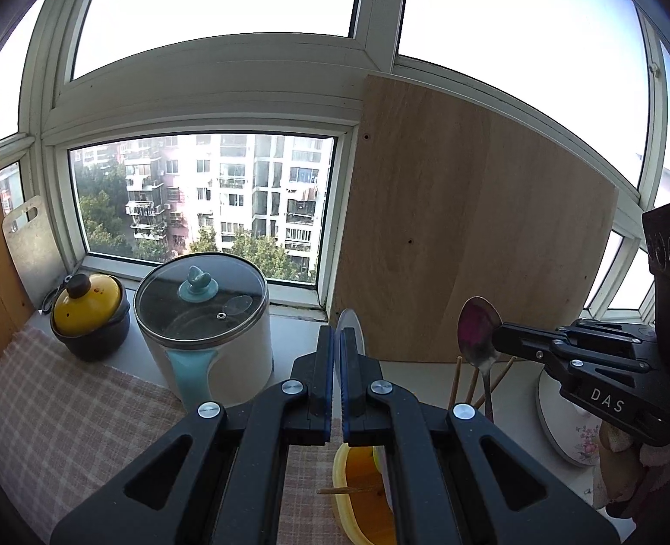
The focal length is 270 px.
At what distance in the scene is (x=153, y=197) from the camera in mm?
422

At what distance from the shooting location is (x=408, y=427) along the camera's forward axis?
0.06m

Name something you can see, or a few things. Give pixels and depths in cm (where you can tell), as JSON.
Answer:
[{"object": "checked cloth", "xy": [75, 426]}, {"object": "white cooker", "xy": [240, 368], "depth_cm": 26.9}, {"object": "metal spoon", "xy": [478, 329], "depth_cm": 15.7}, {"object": "white plastic spoon", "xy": [349, 317], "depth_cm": 14.3}, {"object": "yellow-lidded black pot", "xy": [90, 316]}, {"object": "large wooden board", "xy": [463, 253], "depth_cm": 34.6}]

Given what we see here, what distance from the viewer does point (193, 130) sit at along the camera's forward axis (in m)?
0.34

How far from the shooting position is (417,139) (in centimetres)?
28.6

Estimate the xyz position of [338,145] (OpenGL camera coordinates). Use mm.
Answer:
(5, 190, -369)

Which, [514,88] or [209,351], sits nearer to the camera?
[209,351]

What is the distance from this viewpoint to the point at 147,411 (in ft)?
0.86

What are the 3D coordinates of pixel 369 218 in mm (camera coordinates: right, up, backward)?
(43, 68, -328)

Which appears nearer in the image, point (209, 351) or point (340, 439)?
point (209, 351)

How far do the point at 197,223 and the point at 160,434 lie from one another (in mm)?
375

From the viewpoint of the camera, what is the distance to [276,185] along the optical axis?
1.387ft

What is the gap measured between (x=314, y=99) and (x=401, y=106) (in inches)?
4.35

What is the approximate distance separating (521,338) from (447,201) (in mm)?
229

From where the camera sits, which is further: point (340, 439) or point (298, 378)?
point (340, 439)

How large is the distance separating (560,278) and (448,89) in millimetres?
383

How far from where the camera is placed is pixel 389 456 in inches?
2.44

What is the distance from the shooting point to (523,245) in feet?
1.11
